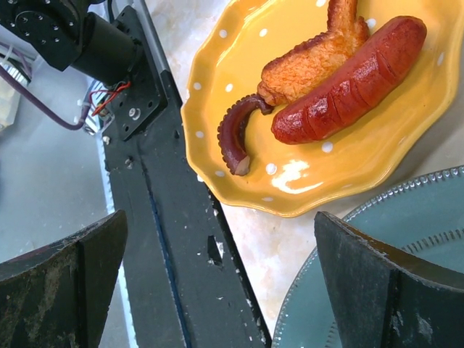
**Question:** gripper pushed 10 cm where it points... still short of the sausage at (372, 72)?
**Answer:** No

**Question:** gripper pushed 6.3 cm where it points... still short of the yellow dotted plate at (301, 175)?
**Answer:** No

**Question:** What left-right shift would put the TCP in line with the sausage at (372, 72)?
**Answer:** Right by 8 cm

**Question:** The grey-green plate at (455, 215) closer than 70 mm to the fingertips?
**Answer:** No

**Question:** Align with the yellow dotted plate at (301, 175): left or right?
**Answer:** Right

